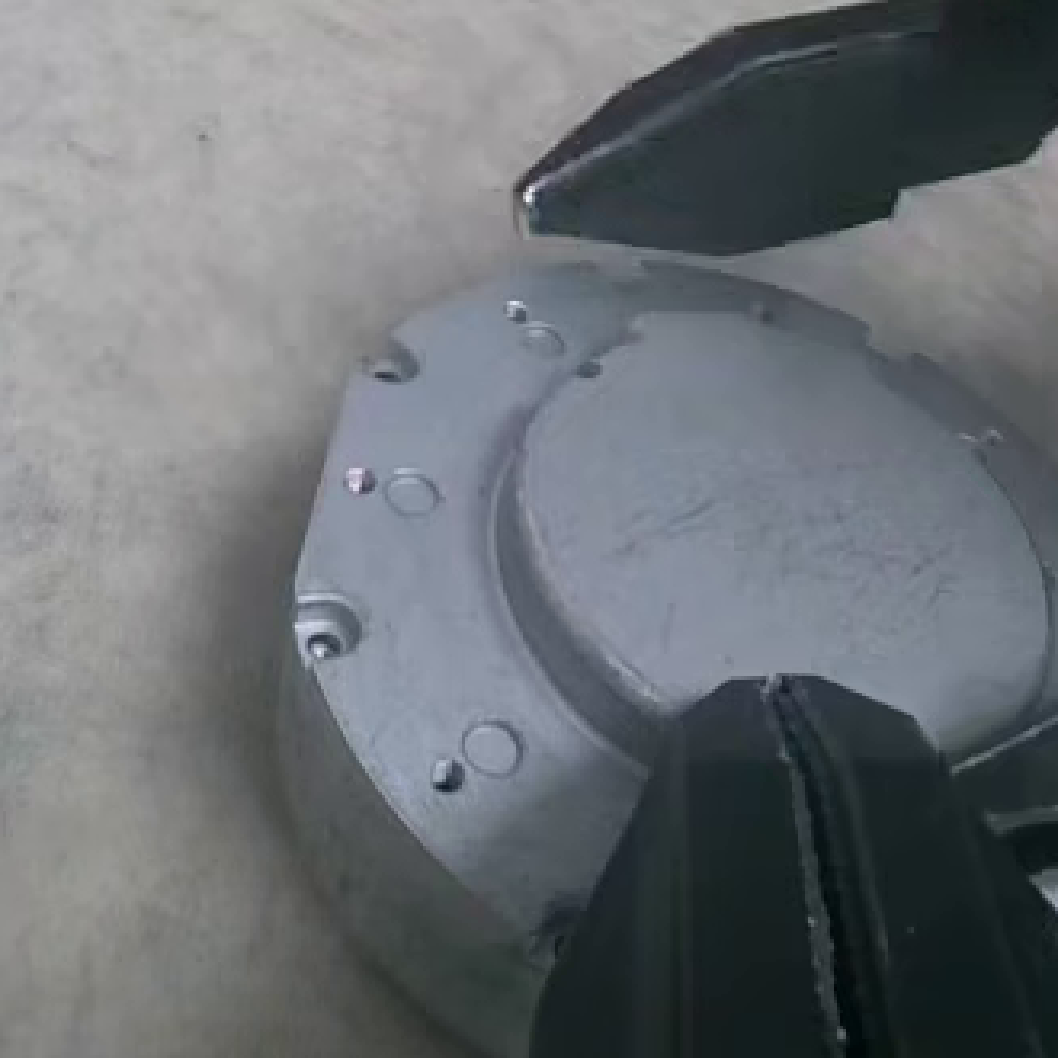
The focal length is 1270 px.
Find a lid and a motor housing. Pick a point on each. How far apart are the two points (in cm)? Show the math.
Lid: at (761, 527), depth ≈ 11.5 cm
Motor housing: at (379, 864), depth ≈ 10.1 cm
Offset in the image plane ≈ 4.2 cm
Depth offset = 11.5 − 10.1 = 1.4 cm
Straight-line distance = √(offset in the image plane² + depth offset²) = √(4.2² + 1.4²) = 4.4 cm
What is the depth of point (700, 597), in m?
0.108
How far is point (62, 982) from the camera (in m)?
0.107
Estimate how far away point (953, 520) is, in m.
0.121
